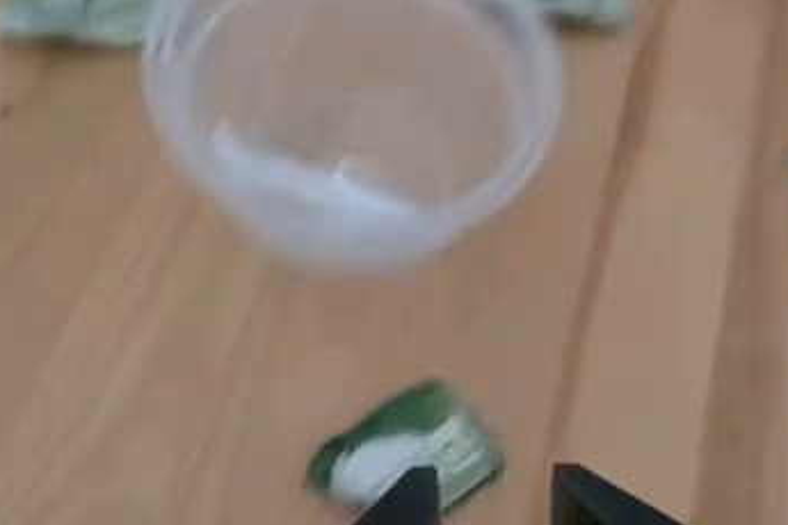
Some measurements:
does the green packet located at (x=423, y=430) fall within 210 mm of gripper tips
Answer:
Yes
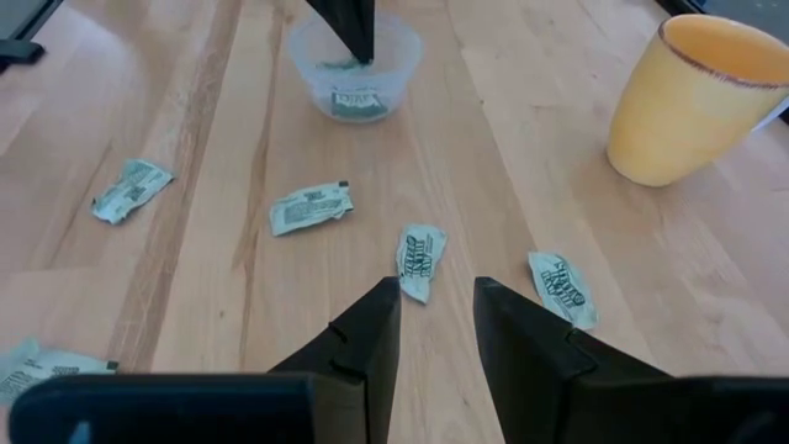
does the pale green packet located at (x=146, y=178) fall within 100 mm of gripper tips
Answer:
No
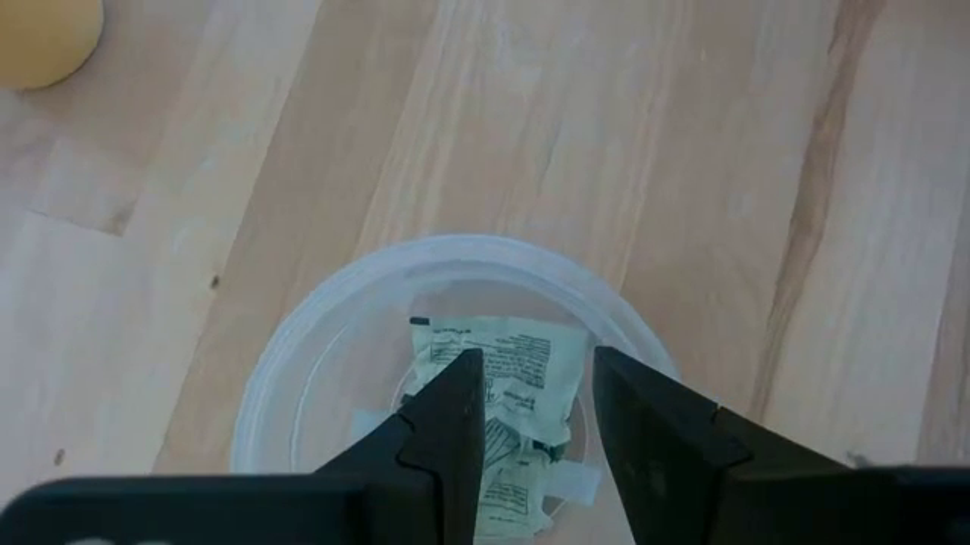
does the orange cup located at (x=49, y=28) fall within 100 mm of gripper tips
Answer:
No
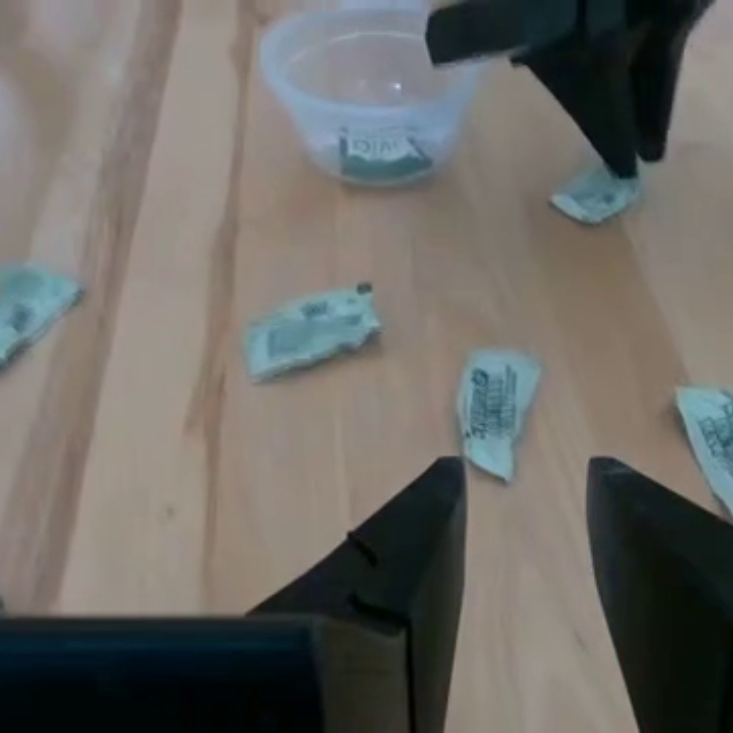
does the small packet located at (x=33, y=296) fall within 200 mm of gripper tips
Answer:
No
